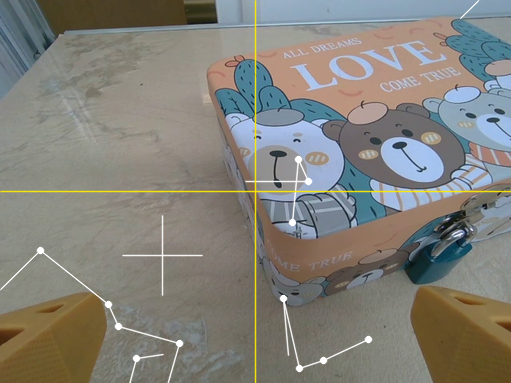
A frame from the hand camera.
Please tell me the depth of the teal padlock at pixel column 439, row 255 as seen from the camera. 15.0cm
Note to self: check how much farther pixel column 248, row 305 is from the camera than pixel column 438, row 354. 8.2cm
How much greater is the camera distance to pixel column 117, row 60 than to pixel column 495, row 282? 17.5cm
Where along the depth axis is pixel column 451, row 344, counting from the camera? 7.6cm
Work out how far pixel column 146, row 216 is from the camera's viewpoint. 20.3cm
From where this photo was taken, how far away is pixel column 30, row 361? 6.6cm
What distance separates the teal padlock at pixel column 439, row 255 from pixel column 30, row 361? 16.2cm
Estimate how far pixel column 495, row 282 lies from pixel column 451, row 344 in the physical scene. 12.1cm
